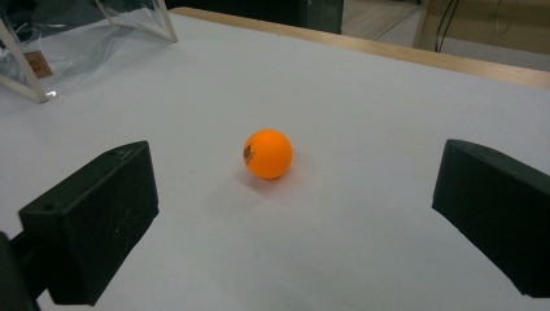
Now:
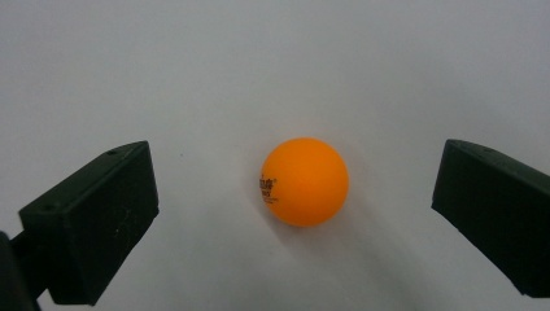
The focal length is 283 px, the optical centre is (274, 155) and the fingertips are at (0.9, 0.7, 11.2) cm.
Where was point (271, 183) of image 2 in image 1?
[250, 145]
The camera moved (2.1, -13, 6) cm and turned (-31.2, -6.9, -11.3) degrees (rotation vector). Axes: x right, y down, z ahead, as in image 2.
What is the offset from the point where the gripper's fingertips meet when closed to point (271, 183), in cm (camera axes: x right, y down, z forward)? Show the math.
Same point in image 1: (250, 145)
Lens distortion: small
Without the rotation = (250, 145) rotated by (31.2, 6.9, 11.3) degrees = (304, -31)
Disparity in y = -31 - 183 = -214 px
Pixels from centre = -31 - 155 = -186 px
Depth = (focal length * move down - pixels from centre * move ahead) / disparity = (283 * (-13) - (-186) * 6) / (-214) = (-3679 - (-1116)) / (-214) = -2563 / (-214) = 12.0 cm
Right of the camera = (x - centre x) * depth / focal length = (271 - 274) * 12.0 / 283 = -0.1 cm
Down from the camera = (y - centre y) * depth / focal length = (183 - 155) * 12.0 / 283 = 1.2 cm
From the fingertips = (right, down, depth) - fingertips = (-0.1, 1.2, 12.0) - (0.9, 0.7, 11.2) = (-1.0, 0.5, 0.8) cm
Between the fingers? maybe
